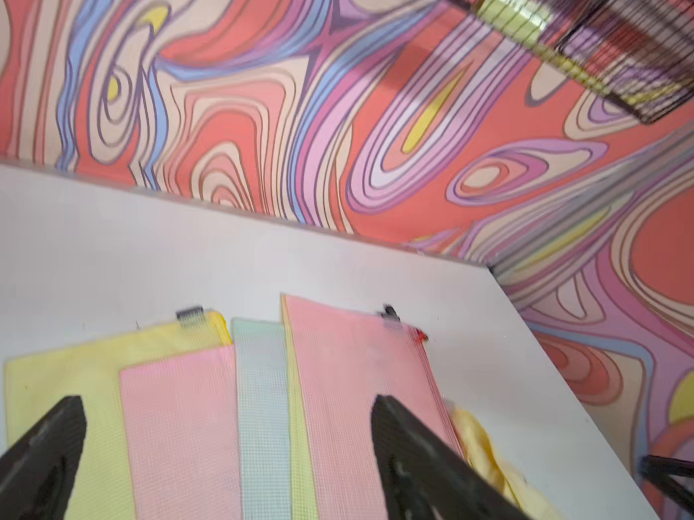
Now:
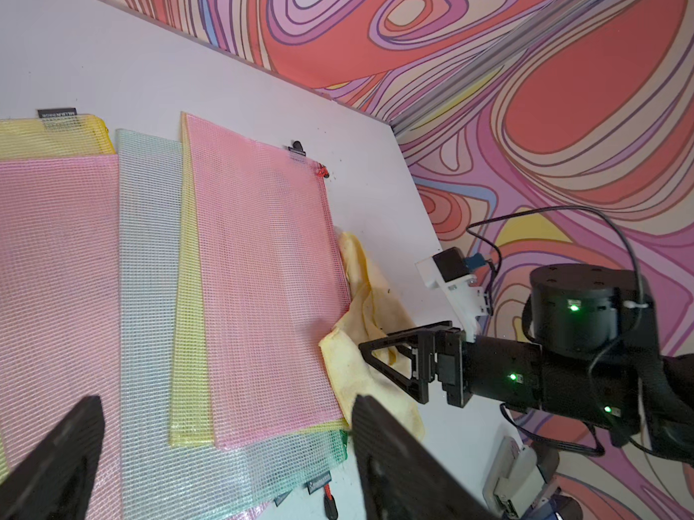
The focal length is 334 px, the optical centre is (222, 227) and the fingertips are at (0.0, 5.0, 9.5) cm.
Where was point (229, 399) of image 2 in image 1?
out of view
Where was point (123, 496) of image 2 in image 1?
out of view
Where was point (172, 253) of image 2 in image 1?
[283, 441]
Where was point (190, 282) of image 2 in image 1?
[301, 472]
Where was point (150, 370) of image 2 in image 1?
out of view
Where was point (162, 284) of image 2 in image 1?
[277, 474]
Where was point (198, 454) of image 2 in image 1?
out of view
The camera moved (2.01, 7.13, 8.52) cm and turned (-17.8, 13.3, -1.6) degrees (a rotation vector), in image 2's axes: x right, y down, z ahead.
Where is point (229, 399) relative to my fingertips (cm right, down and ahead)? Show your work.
Match in image 1: out of view, so can't triangulate
Estimated depth: about 30.8 cm
Right of the camera: about 0.6 cm
Down from the camera: about 14.9 cm
Offset = (right, down, depth) - fingertips = (0.6, 14.9, 30.8) - (0.0, 5.0, 9.5) = (0.6, 9.9, 21.3) cm
Between the fingers? no
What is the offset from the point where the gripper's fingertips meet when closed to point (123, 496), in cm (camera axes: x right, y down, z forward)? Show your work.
Match in image 1: out of view, so can't triangulate
Estimated depth: about 23.8 cm
Right of the camera: about -7.1 cm
Down from the camera: about 18.0 cm
Offset = (right, down, depth) - fingertips = (-7.1, 18.0, 23.8) - (0.0, 5.0, 9.5) = (-7.1, 13.0, 14.3) cm
Between the fingers? no
